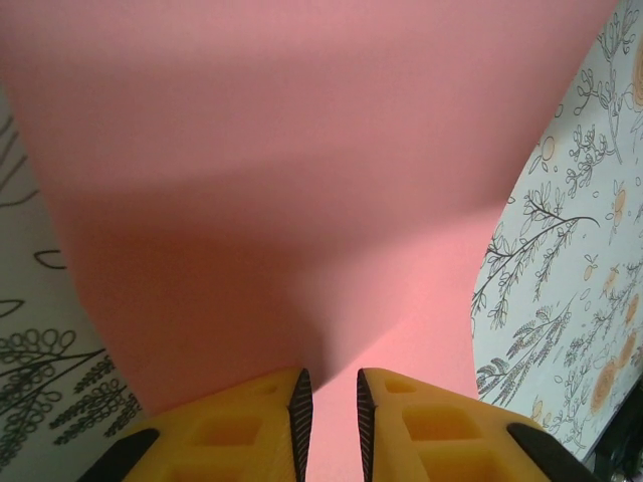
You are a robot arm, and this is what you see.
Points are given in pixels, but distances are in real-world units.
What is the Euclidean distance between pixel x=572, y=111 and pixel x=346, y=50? 11.5 centimeters
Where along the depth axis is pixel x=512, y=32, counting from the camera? 11.1 centimeters
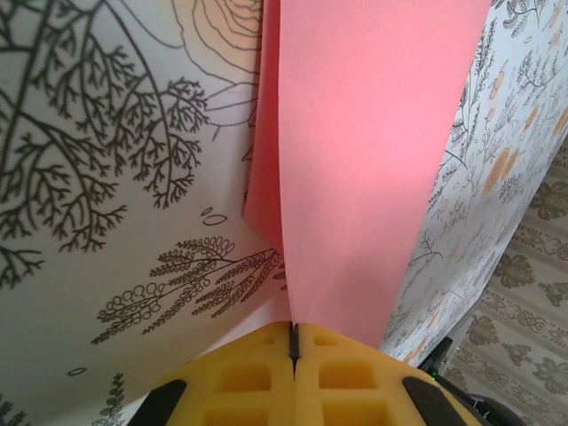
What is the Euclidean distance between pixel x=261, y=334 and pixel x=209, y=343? 2.0 centimeters
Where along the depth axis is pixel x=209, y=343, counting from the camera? 9.4 centimeters
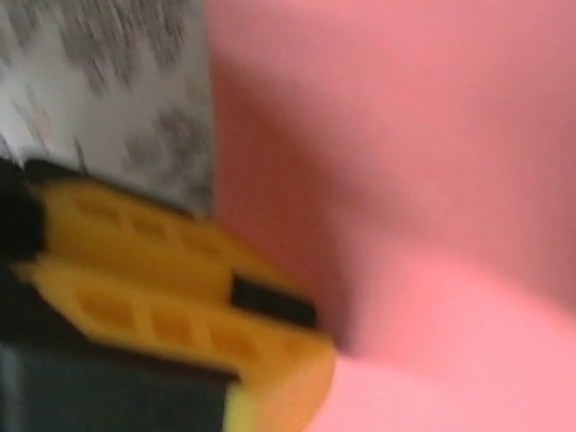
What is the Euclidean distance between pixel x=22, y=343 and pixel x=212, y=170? 7.9 centimeters
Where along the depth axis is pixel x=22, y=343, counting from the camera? 10.4 centimeters
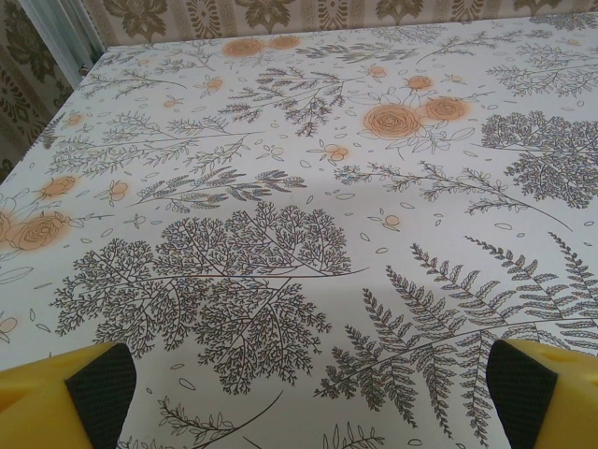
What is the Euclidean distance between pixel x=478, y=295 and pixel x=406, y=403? 6.3 centimeters
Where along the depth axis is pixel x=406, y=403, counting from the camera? 14.5 centimeters
